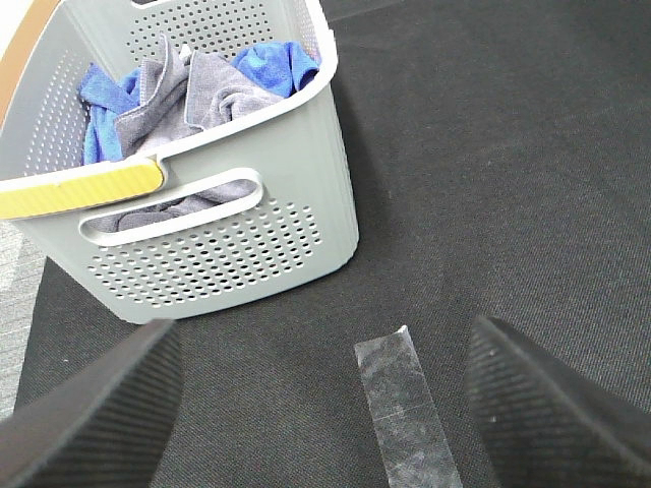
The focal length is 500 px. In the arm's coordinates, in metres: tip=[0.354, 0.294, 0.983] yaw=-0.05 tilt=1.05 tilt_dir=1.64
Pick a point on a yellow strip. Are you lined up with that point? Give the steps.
Yellow strip: at (82, 192)
Where the gripper would land if lowered straight down: below the image
Offset right in the image ~ -0.158 m
Offset up in the image ~ 0.149 m
Image right, in the arm's axes = (cos(yaw), sin(yaw)) = (cos(-0.05), sin(-0.05)) = (0.999, -0.050)
Image up, in the arm's axes = (-sin(yaw), cos(yaw)) = (0.050, 0.999)
Move = offset right * image right + offset up * image up = -0.158 * (0.999, -0.050) + 0.149 * (0.050, 0.999) = (-0.150, 0.157) m
Goal = tip + move = (0.354, 0.294) + (-0.150, 0.157) = (0.204, 0.451) m
Length of the move = sqrt((-0.150)**2 + 0.157**2) = 0.217 m
Lined up (within 0.02 m)? 0.217 >= 0.02, so no
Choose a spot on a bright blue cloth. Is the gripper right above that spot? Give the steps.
Bright blue cloth: at (270, 61)
Where the gripper would land if lowered straight down: below the image
Offset right in the image ~ -0.084 m
Offset up in the image ~ 0.398 m
Image right, in the arm's axes = (cos(yaw), sin(yaw)) = (cos(-0.05), sin(-0.05)) = (0.999, -0.050)
Image up, in the arm's axes = (-sin(yaw), cos(yaw)) = (0.050, 0.999)
Move = offset right * image right + offset up * image up = -0.084 * (0.999, -0.050) + 0.398 * (0.050, 0.999) = (-0.064, 0.402) m
Goal = tip + move = (0.354, 0.294) + (-0.064, 0.402) = (0.290, 0.696) m
Length of the move = sqrt((-0.064)**2 + 0.402**2) = 0.407 m
Lined up (within 0.02 m)? 0.407 >= 0.02, so no
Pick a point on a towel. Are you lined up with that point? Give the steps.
Towel: at (194, 97)
Where the gripper would land if lowered straight down: below the image
Offset right in the image ~ -0.147 m
Offset up in the image ~ 0.330 m
Image right, in the arm's axes = (cos(yaw), sin(yaw)) = (cos(-0.05), sin(-0.05)) = (0.999, -0.050)
Image up, in the arm's axes = (-sin(yaw), cos(yaw)) = (0.050, 0.999)
Move = offset right * image right + offset up * image up = -0.147 * (0.999, -0.050) + 0.330 * (0.050, 0.999) = (-0.130, 0.337) m
Goal = tip + move = (0.354, 0.294) + (-0.130, 0.337) = (0.224, 0.631) m
Length of the move = sqrt((-0.130)**2 + 0.337**2) = 0.361 m
Lined up (within 0.02 m)? 0.361 >= 0.02, so no
